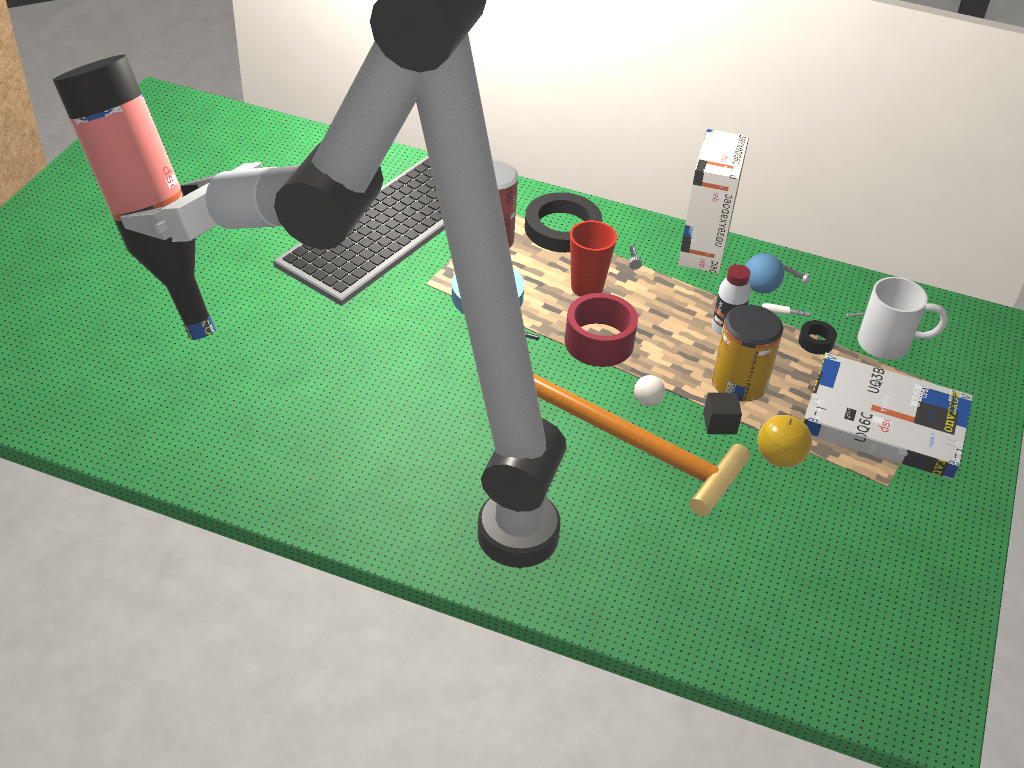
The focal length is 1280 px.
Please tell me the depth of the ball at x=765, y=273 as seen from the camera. 179 cm
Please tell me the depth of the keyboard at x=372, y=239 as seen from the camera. 185 cm
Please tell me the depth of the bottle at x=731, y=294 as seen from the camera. 171 cm
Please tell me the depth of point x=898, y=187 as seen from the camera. 212 cm
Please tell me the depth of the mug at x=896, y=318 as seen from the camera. 169 cm
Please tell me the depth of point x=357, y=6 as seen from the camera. 227 cm
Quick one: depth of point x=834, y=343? 175 cm
